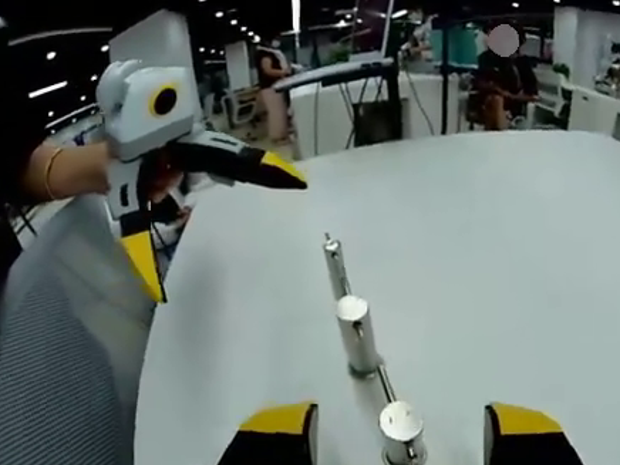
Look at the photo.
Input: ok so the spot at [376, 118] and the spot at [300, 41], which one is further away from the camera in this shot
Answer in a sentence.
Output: Between the spot at [376, 118] and the spot at [300, 41], the one lying at greater depth is the spot at [300, 41].
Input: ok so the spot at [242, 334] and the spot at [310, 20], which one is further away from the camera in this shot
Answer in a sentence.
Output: Between the spot at [242, 334] and the spot at [310, 20], the one lying at greater depth is the spot at [310, 20].
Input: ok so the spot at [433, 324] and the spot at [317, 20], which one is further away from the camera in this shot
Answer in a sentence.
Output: Between the spot at [433, 324] and the spot at [317, 20], the one lying at greater depth is the spot at [317, 20].
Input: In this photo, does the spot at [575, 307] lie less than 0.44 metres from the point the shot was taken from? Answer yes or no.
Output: yes
